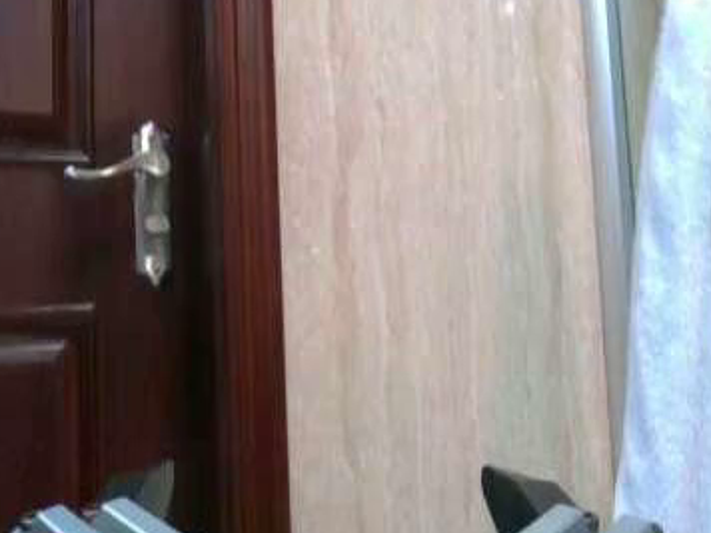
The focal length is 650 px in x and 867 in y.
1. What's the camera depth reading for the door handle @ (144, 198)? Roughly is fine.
Around 776 mm.
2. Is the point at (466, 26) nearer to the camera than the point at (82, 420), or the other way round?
The closer one is the point at (82, 420).
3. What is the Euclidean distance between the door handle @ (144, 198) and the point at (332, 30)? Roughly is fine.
Best guess: 280 mm.
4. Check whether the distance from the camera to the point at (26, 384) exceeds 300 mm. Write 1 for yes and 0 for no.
1
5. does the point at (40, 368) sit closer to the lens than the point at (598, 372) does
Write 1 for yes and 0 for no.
1
